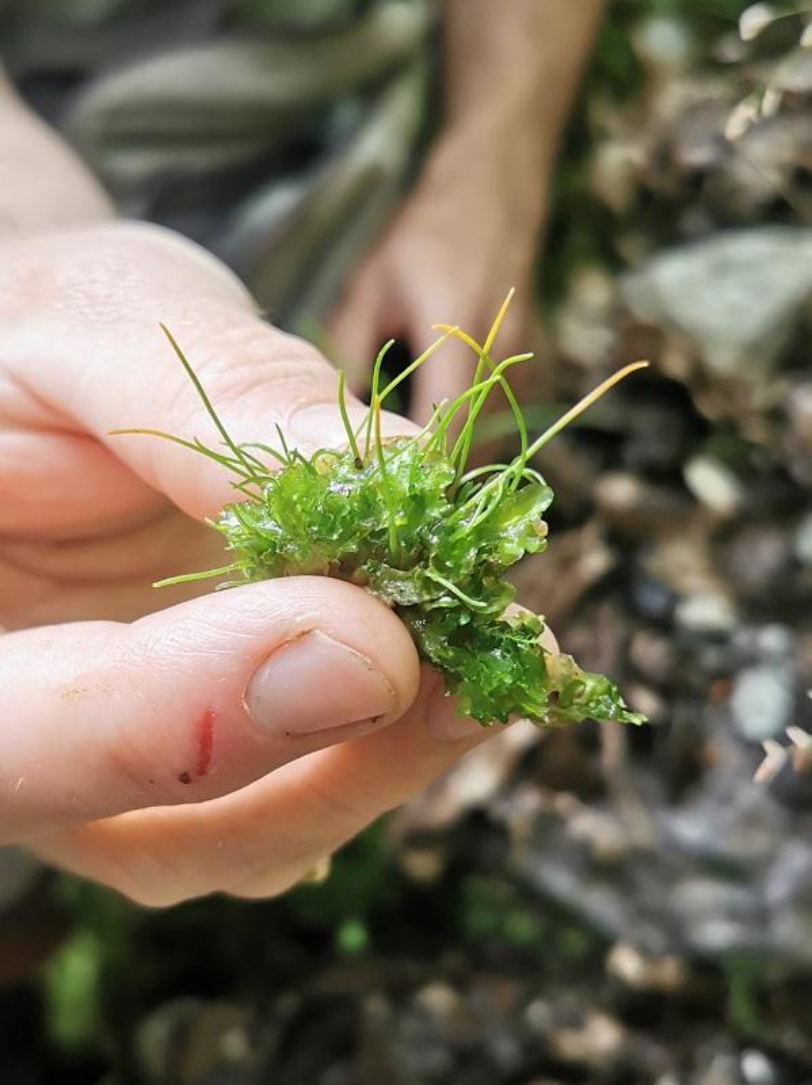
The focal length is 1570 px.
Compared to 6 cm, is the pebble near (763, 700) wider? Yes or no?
No.

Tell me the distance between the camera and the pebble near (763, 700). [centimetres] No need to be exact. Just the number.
68

